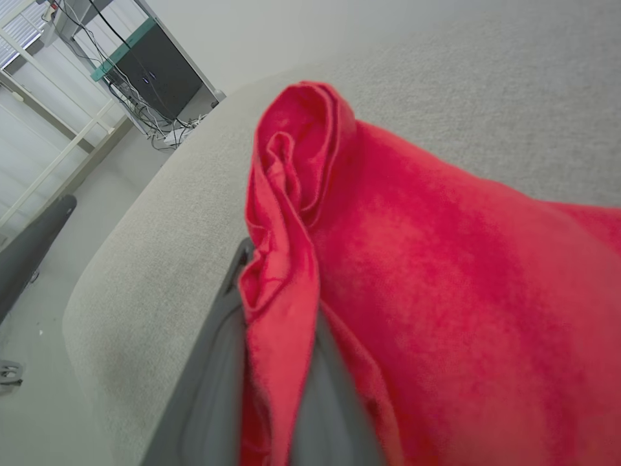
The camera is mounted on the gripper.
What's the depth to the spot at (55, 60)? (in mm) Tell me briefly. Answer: The spot at (55, 60) sits 2237 mm from the camera.
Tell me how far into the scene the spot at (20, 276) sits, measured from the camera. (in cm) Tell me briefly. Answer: Measured from the camera, the spot at (20, 276) is 15.8 cm away.
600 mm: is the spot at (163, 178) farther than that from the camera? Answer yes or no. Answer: No.
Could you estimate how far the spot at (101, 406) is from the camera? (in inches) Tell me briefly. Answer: The camera is separated from the spot at (101, 406) by 8.8 in.
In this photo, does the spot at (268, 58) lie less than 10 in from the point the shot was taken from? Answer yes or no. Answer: No.
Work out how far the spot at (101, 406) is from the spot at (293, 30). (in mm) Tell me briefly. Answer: The Euclidean distance from the spot at (101, 406) to the spot at (293, 30) measures 781 mm.
